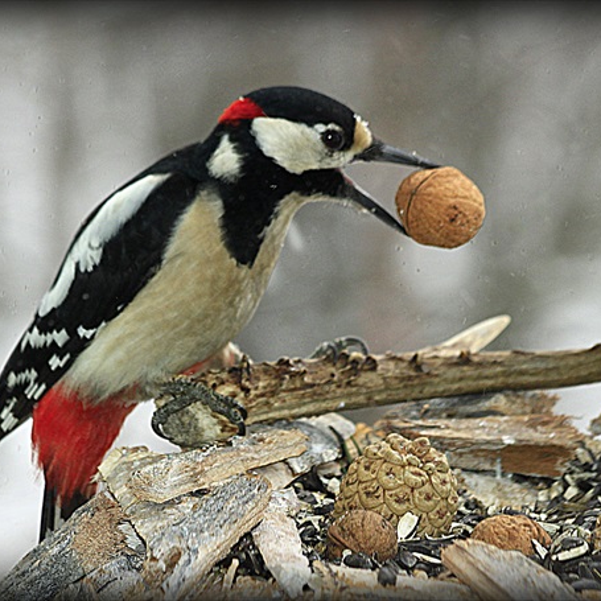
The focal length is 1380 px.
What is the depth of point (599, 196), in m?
0.62
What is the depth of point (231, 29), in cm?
54.9
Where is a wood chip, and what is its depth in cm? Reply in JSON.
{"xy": [499, 443], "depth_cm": 52.3}
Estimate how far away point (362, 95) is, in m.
0.58
